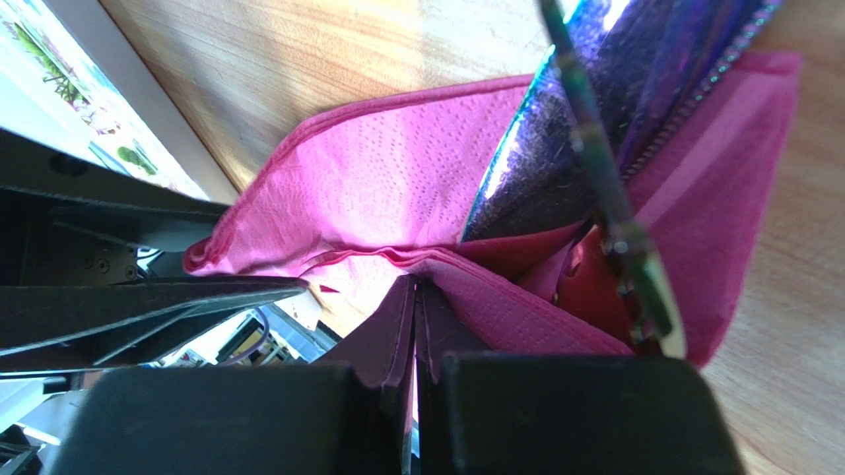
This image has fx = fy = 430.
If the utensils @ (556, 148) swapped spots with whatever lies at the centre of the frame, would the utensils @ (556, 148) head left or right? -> left
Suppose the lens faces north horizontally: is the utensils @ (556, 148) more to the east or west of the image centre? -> east
